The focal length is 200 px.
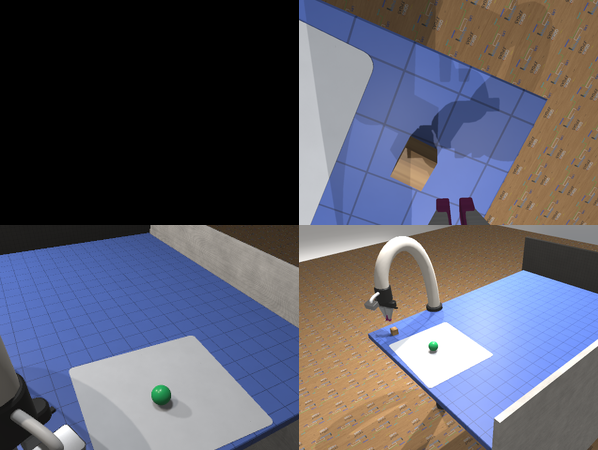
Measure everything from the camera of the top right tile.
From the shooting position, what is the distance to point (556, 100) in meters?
1.00

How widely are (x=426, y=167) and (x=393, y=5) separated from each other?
2.971 feet

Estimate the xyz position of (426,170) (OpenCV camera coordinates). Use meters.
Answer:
(-0.018, 0.048, 0.164)

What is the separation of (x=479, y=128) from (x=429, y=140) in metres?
0.05

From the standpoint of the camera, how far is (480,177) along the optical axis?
0.657 ft

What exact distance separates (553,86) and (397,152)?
38.91 inches

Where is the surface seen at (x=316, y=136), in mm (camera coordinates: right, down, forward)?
(-126, 23, 181)

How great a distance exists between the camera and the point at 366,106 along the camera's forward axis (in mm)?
179

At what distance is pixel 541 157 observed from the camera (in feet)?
3.49

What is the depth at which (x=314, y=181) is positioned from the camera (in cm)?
19.1

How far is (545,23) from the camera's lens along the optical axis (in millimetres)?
921

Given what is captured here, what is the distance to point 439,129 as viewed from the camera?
0.614 ft

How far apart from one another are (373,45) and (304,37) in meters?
0.06

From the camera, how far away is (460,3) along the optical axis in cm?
88.2

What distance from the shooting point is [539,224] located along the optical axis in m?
1.15

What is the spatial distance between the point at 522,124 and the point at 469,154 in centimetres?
5.8

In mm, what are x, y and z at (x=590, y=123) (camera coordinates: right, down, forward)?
(724, 57, 1038)
